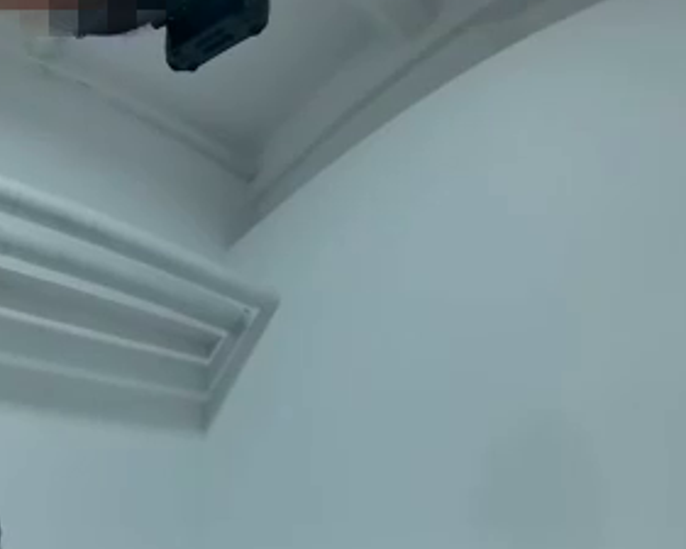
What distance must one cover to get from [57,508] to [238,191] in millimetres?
1897

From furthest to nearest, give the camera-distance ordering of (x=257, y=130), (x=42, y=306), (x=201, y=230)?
(x=257, y=130)
(x=201, y=230)
(x=42, y=306)

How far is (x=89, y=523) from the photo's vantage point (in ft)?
2.934

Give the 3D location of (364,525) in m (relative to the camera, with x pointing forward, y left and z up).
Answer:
(0.774, -0.071, -0.613)

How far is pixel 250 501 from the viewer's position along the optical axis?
3.471 ft

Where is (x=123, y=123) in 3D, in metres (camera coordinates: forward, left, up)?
(1.848, 1.118, 0.879)

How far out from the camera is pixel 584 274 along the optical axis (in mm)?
747

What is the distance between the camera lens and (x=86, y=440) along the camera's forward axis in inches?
41.19

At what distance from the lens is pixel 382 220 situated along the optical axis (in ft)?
3.997

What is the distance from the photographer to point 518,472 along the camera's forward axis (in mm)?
639

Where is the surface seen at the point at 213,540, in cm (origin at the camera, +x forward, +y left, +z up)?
(108.6, 48.7, -98.2)

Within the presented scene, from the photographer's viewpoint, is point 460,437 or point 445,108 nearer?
point 460,437

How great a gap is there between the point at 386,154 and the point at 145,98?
1.498 meters

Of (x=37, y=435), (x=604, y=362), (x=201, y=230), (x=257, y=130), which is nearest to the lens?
(x=604, y=362)

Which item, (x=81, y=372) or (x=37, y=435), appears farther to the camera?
(x=81, y=372)

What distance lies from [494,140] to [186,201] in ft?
4.866

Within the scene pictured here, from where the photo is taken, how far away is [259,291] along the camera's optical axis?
1.361 metres

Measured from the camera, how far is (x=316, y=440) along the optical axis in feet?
3.275

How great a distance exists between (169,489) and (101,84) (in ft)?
6.868

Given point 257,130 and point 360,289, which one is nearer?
point 360,289

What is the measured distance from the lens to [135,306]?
133.3 cm

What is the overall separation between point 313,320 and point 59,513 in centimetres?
112.1

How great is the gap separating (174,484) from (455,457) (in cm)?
113.1
